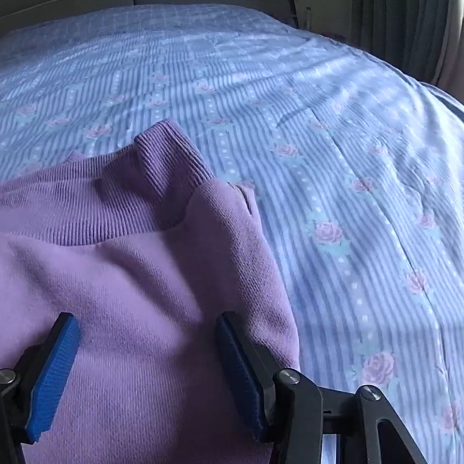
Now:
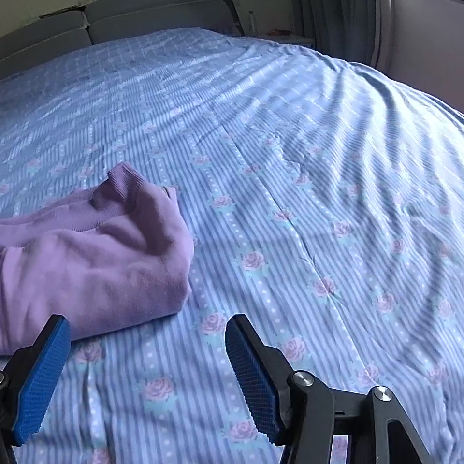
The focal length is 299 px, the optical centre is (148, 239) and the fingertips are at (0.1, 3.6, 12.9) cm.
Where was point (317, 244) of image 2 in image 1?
[454, 342]
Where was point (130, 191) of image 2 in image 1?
[173, 182]
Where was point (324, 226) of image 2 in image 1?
[462, 311]
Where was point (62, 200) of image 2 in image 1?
[48, 172]
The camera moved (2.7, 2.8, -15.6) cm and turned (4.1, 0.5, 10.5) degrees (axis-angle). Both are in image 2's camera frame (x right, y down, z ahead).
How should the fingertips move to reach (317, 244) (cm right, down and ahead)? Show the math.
Same point in image 1: (454, 342)
Lens distortion: too large to triangulate
Depth ≈ 24.7 cm
Right of the camera ≈ 15.8 cm
Down from the camera ≈ 0.5 cm
Offset = (right, down, depth) − fingertips = (15.8, 0.5, 24.7) − (0.1, 3.6, 12.9) = (15.7, -3.1, 11.8) cm
Between the fingers? no
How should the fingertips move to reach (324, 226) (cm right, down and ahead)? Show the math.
Same point in image 1: (462, 311)
Lens distortion: too large to triangulate
Depth ≈ 25.5 cm
Right of the camera ≈ 17.2 cm
Down from the camera ≈ -1.2 cm
Offset = (right, down, depth) − fingertips = (17.2, -1.2, 25.5) − (0.1, 3.6, 12.9) = (17.1, -4.8, 12.6) cm
Between the fingers? no
